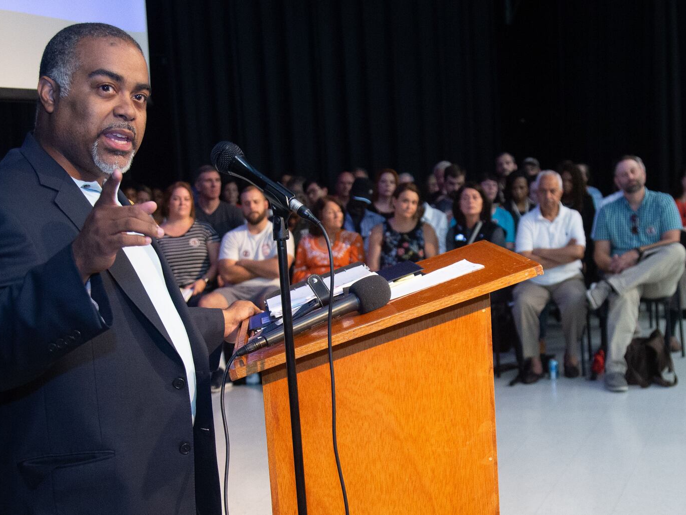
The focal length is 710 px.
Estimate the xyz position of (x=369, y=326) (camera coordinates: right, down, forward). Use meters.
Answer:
(0.05, 0.13, 1.33)

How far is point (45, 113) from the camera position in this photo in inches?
49.8

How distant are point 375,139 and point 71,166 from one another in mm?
7738

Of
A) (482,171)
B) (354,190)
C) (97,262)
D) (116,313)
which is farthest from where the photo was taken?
(482,171)

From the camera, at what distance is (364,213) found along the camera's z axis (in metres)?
5.99

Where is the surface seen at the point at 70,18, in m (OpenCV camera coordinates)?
(-1.96, -1.71, 5.07)

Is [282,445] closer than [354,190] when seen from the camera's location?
Yes

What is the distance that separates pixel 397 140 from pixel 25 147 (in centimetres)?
788

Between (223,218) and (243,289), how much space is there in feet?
3.32

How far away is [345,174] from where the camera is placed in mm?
6984

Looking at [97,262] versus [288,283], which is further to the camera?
[288,283]

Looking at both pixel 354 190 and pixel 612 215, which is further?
pixel 354 190

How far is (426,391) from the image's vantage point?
152 cm

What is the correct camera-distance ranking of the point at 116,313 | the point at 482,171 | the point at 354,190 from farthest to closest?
the point at 482,171 > the point at 354,190 > the point at 116,313

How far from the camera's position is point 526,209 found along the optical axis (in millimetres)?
5956

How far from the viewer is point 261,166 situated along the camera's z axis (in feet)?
28.2

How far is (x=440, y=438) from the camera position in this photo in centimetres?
152

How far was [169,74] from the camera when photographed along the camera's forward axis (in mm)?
8317

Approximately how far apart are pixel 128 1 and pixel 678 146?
569cm

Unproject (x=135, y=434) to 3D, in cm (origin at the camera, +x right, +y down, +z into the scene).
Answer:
(-34, 29, 117)

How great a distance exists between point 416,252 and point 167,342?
369 cm

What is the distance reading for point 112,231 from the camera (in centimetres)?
97

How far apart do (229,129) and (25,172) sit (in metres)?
7.51
